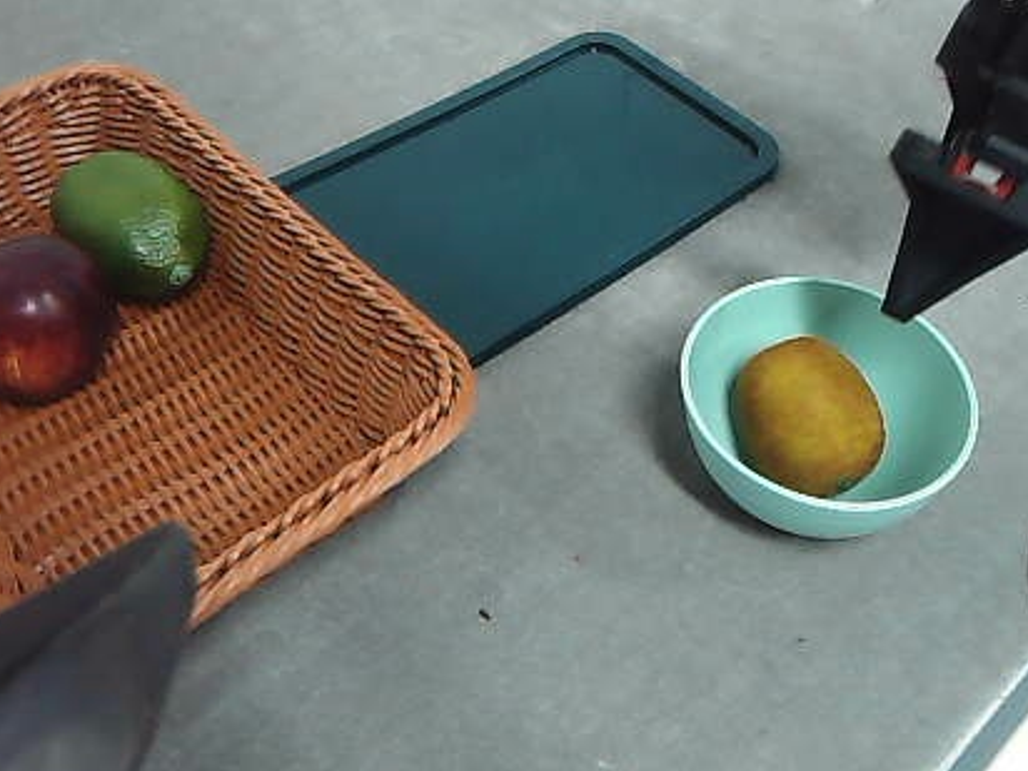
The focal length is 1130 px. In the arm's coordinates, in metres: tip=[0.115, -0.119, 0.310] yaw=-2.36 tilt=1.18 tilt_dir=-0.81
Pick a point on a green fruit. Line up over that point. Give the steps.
Green fruit: at (118, 200)
Where the gripper would land: below the image
Gap right in the image: about -0.207 m
Gap up in the image: about 0.311 m
Image right, in the arm's axes = (cos(yaw), sin(yaw)) = (cos(-2.36), sin(-2.36)) = (-0.710, -0.704)
Image up, in the arm's axes = (-sin(yaw), cos(yaw)) = (0.704, -0.710)
Move = gap right * image right + gap up * image up = -0.207 * (-0.710, -0.704) + 0.311 * (0.704, -0.710) = (0.366, -0.075) m
Target = tip + move = (0.115, -0.119) + (0.366, -0.075) = (0.481, -0.194) m
Length of the move = sqrt(0.366^2 + (-0.075)^2) = 0.374 m
Lined up to begin with (within 0.02 m)? 0.374 >= 0.02, so no
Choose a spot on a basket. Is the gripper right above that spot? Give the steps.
Basket: at (258, 405)
Where the gripper would land: below the image
Gap right in the image: about -0.144 m
Gap up in the image: about 0.250 m
Image right, in the arm's axes = (cos(yaw), sin(yaw)) = (cos(-2.36), sin(-2.36)) = (-0.710, -0.704)
Image up, in the arm's axes = (-sin(yaw), cos(yaw)) = (0.704, -0.710)
Move = gap right * image right + gap up * image up = -0.144 * (-0.710, -0.704) + 0.250 * (0.704, -0.710) = (0.278, -0.076) m
Target = tip + move = (0.115, -0.119) + (0.278, -0.076) = (0.393, -0.195) m
Length of the move = sqrt(0.278^2 + (-0.076)^2) = 0.288 m
Lined up (within 0.02 m)? 0.288 >= 0.02, so no
